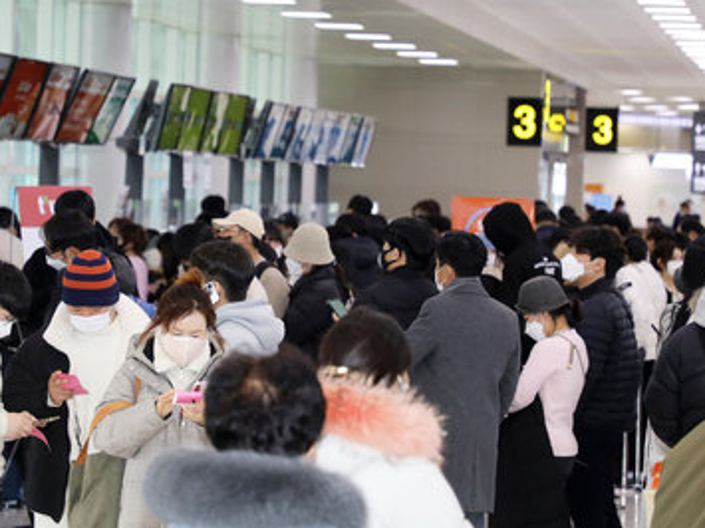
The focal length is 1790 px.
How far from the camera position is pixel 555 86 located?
1222 inches

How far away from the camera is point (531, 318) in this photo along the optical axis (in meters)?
7.75

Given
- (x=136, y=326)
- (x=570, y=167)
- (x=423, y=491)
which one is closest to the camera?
(x=423, y=491)

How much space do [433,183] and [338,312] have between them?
68.3 ft

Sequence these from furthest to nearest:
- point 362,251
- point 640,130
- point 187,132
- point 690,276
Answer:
point 640,130 → point 187,132 → point 362,251 → point 690,276

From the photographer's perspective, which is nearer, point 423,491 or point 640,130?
point 423,491

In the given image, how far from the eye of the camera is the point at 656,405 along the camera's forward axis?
6503 mm

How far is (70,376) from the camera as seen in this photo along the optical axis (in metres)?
5.98

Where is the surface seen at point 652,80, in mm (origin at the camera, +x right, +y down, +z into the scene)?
(5675, -3481, 34261)

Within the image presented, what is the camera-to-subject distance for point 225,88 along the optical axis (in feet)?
74.3

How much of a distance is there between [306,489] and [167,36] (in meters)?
19.6

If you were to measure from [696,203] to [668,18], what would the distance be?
115 feet

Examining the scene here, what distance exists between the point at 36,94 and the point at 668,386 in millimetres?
8256

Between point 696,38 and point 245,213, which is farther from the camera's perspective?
point 696,38

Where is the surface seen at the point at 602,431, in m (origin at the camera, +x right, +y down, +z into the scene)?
(1.13, 0.76, 8.17)

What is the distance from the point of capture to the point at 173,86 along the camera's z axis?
57.5ft

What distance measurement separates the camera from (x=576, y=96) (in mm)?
35790

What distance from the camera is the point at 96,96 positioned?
595 inches

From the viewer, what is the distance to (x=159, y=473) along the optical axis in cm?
330

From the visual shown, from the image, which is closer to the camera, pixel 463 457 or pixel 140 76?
pixel 463 457

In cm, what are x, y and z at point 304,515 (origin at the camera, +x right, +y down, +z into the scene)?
(-9, 45, 320)

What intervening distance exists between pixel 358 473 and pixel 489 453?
3.14m

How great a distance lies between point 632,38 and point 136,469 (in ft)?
67.9
